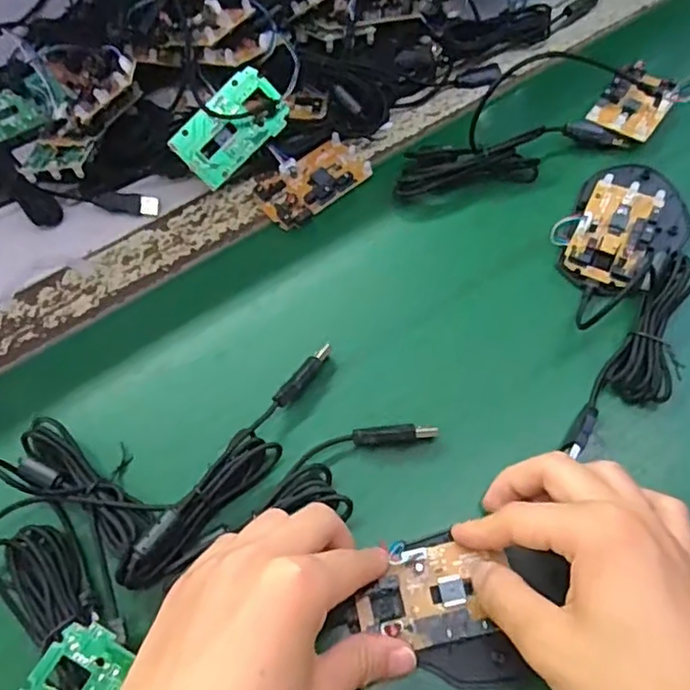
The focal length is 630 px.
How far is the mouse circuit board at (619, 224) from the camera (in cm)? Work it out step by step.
Edges: (638, 181), (591, 282)
Physical size: about 7.2 cm
Size in pixels = sqrt((638 - 591)^2 + (282 - 181)^2) = 111 px
Distance from the camera = focal length * physical size / size in pixels = 630 * 7.2 / 111 = 40.9 cm
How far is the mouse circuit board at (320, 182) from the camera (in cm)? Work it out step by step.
Edges: (264, 214), (357, 150)
Physical size: about 8.0 cm
Size in pixels = sqrt((357 - 264)^2 + (214 - 150)^2) = 113 px
Distance from the camera = focal length * physical size / size in pixels = 630 * 8.0 / 113 = 44.6 cm
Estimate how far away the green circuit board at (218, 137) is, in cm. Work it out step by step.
Edges: (189, 169), (274, 87)
Physical size: about 8.0 cm
Size in pixels = sqrt((274 - 189)^2 + (169 - 87)^2) = 118 px
Distance from the camera = focal length * physical size / size in pixels = 630 * 8.0 / 118 = 42.7 cm
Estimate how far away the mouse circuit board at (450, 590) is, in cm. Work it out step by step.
Edges: (355, 597), (507, 565)
Physical size: about 7.6 cm
Size in pixels = sqrt((507 - 355)^2 + (597 - 565)^2) = 155 px
Distance from the camera = focal length * physical size / size in pixels = 630 * 7.6 / 155 = 30.9 cm
